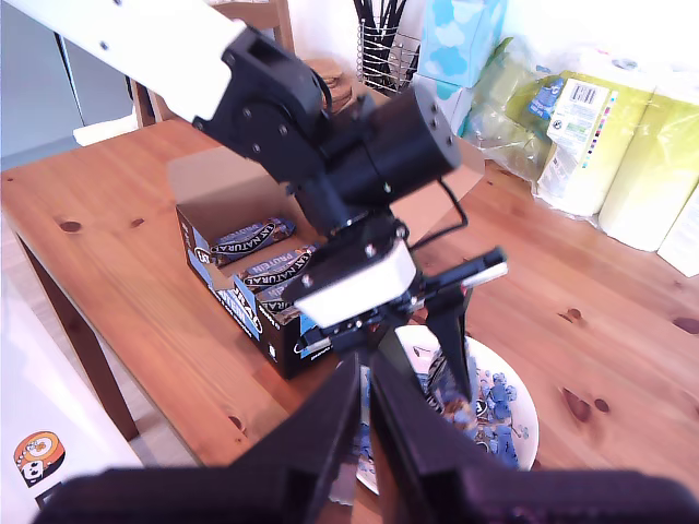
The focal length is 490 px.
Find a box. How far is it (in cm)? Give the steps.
Position in the image: (462, 30)
Edge pixels: (423, 36), (495, 45)
Span in the image = sqrt((495 - 423)^2 + (45 - 36)^2) = 73 px
True span: about 11.9 cm
Depth = focal length * true span / span in the image = 490 * 11.9 / 73 = 79.9 cm
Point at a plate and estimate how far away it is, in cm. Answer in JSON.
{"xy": [421, 344], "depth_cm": 52.6}
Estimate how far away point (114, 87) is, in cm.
193.5
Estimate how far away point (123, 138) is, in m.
0.862
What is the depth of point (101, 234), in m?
0.666
